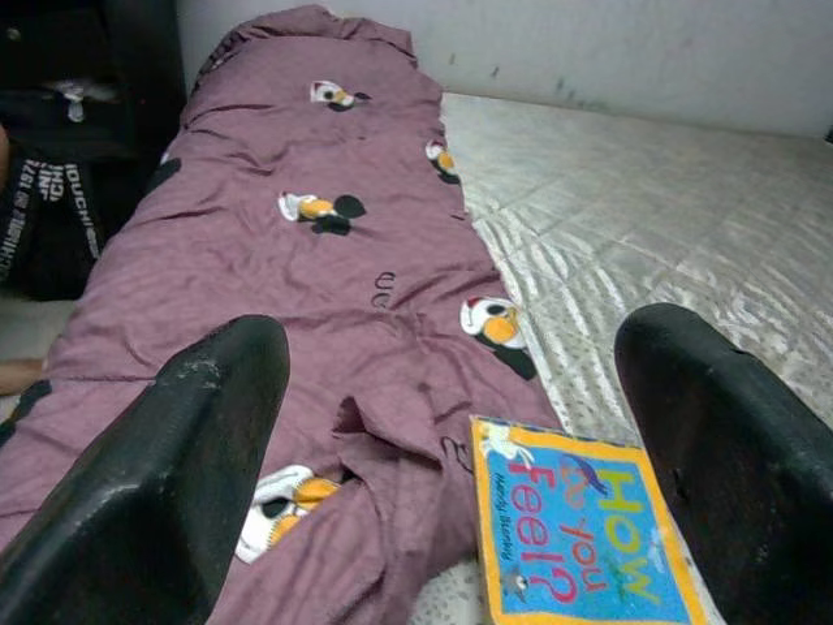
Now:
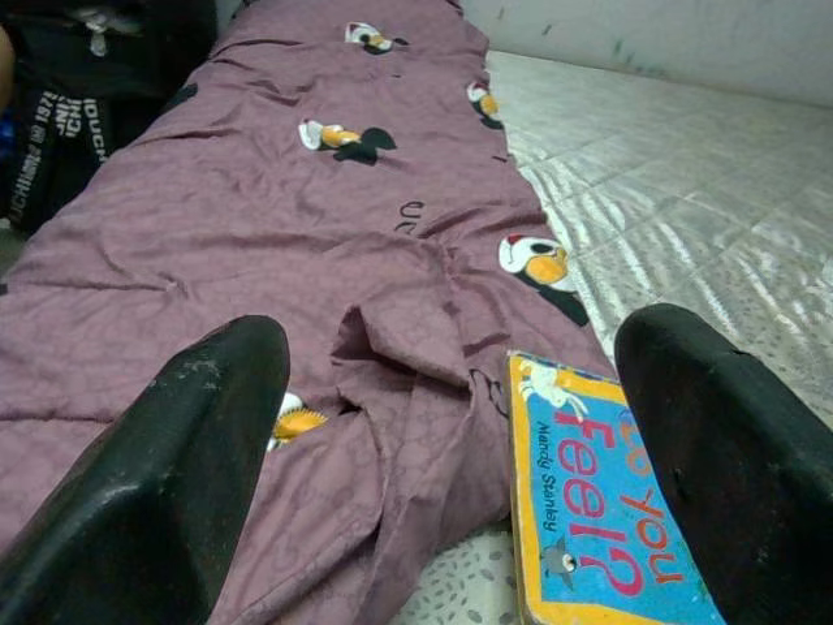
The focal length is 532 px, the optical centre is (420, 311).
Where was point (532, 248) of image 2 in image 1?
[488, 310]
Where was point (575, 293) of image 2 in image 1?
[525, 348]
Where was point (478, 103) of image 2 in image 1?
[436, 160]
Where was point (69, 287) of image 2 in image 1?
[105, 380]
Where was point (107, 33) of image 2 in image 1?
[84, 101]
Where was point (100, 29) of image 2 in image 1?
[78, 98]
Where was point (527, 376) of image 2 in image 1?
[486, 436]
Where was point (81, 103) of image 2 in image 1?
[62, 168]
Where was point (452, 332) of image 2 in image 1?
[426, 412]
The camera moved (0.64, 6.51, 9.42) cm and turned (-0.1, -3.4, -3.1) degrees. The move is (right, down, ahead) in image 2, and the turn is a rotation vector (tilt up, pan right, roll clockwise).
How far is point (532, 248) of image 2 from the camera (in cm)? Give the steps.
In image 1: (488, 310)
Lens distortion: small
Corrected for the turn = (488, 310) rotated by (0.1, 3.4, 3.1) degrees = (520, 314)
Parallax in y = 314 - 248 = 66 px
Pixels from centre = 314 - 311 = 3 px
Depth = (focal length * move down - pixels from centre * move ahead) / parallax = (532 * 6.51 - 3 * 9.42) / 66 = (3463.32 - 28.26) / 66 = 3435.06 / 66 = 52.0 cm
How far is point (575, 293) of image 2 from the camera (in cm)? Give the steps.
In image 1: (525, 348)
Lens distortion: small
Corrected for the turn = (525, 348) rotated by (0.1, 3.4, 3.1) degrees = (556, 354)
Parallax in y = 354 - 293 = 61 px
Pixels from centre = 354 - 311 = 43 px
Depth = (focal length * move down - pixels from centre * move ahead) / parallax = (532 * 6.51 - 43 * 9.42) / 61 = (3463.32 - 405.06) / 61 = 3058.26 / 61 = 50.1 cm
